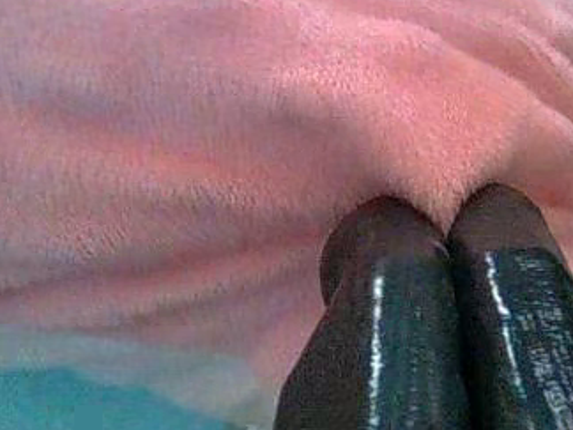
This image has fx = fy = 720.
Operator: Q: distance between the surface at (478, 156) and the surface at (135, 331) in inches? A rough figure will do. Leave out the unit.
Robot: 2
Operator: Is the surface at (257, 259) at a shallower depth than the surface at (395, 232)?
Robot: no
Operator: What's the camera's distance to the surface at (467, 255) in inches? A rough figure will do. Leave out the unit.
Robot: 3
